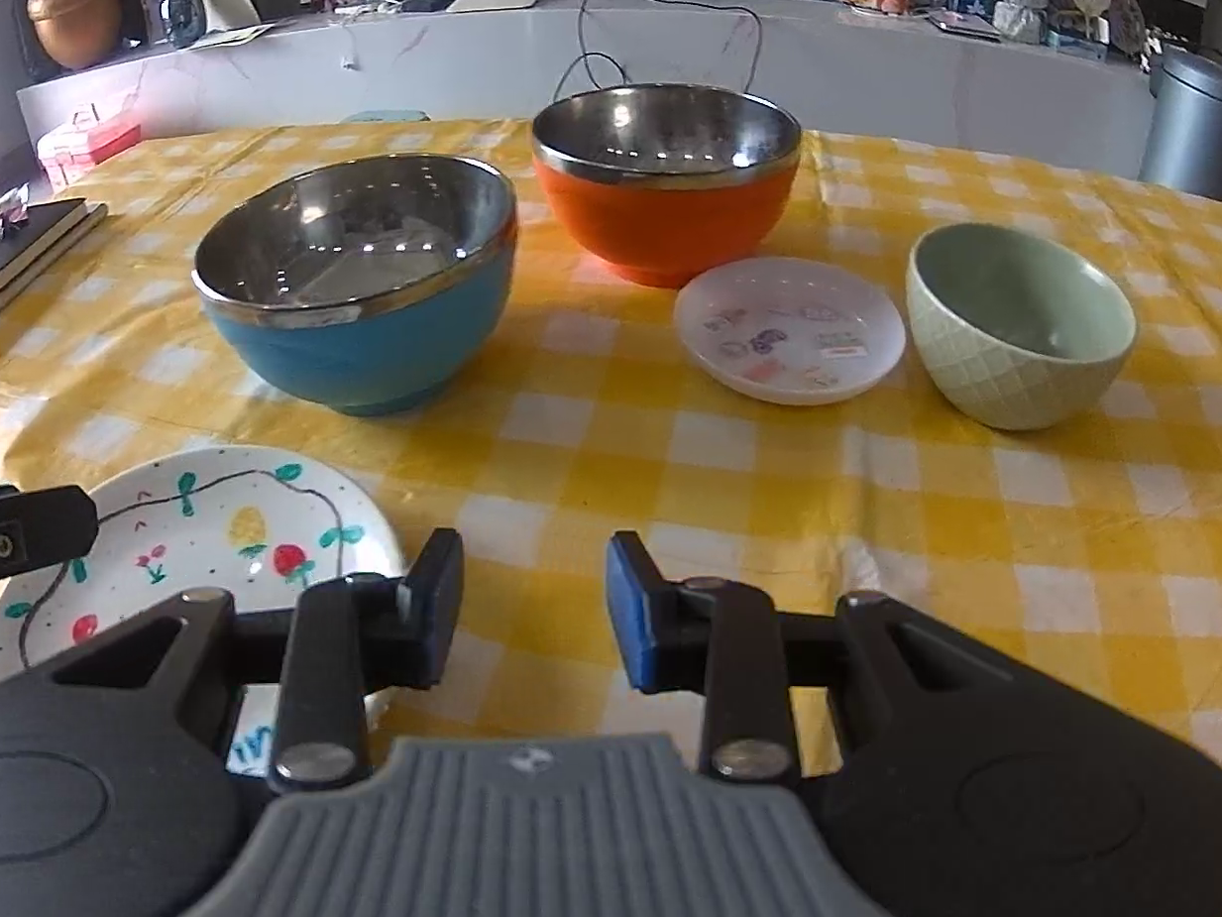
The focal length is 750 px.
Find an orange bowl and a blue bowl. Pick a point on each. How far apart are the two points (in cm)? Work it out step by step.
Orange bowl: pixel (666, 178), depth ≈ 29.3 cm
Blue bowl: pixel (358, 317), depth ≈ 23.7 cm
Offset across the image ≈ 12.6 cm
Depth offset = 29.3 − 23.7 = 5.6 cm
Total distance = √(offset across the image² + depth offset²) = √(12.6² + 5.6²) = 13.8 cm
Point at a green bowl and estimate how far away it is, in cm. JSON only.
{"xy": [1013, 353], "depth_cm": 21.4}
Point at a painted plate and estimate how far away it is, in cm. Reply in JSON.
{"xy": [259, 523], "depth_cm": 23.6}
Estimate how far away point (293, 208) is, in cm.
31.9
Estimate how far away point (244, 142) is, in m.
0.615
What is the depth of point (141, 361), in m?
0.346
